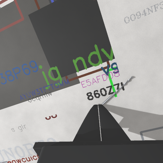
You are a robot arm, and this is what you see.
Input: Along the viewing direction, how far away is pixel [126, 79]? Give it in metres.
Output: 0.138 metres
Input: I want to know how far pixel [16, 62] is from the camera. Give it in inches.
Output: 6.5 inches
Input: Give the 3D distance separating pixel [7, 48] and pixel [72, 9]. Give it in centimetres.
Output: 11.2 centimetres
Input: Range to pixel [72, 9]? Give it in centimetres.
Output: 13.4 centimetres
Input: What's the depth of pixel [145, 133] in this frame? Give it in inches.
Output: 5.9 inches
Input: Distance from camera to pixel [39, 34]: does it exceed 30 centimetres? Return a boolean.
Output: False
